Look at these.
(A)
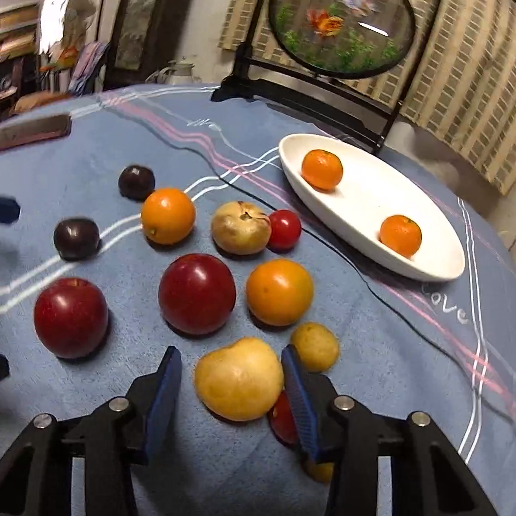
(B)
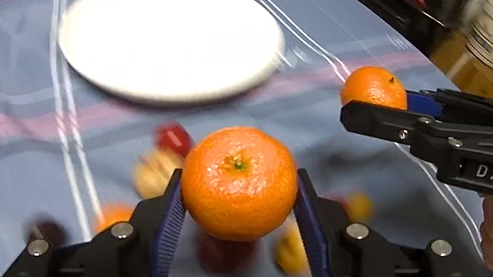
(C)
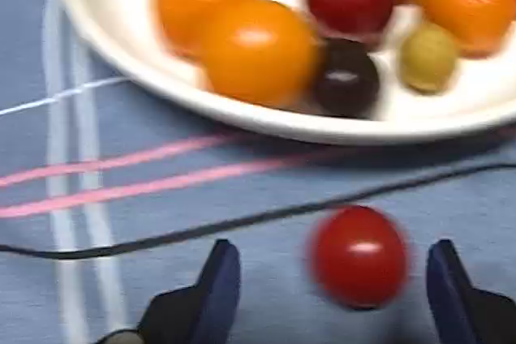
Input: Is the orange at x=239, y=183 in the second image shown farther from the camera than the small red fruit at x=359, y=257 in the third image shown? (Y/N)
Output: N
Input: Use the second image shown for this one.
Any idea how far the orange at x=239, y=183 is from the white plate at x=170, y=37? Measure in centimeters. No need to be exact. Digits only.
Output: 28
